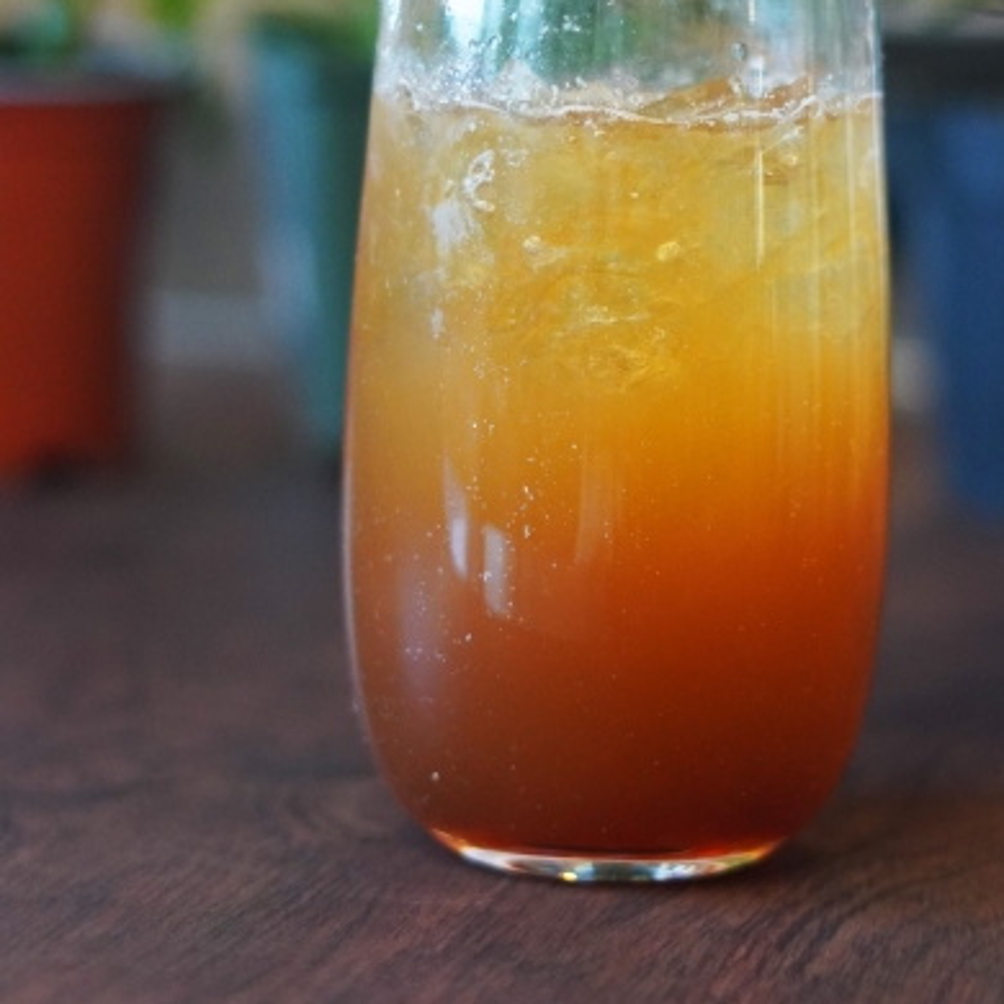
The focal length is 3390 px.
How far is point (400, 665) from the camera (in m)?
0.470
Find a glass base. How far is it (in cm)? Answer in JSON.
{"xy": [608, 863], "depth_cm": 46.7}
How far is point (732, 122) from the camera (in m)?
0.453
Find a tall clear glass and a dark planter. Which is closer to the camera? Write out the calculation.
Tall clear glass: at (624, 364), depth ≈ 45.1 cm
Dark planter: at (312, 207), depth ≈ 75.3 cm
Depths: 45.1 < 75.3
Closer to the camera: tall clear glass
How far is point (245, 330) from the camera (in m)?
0.948
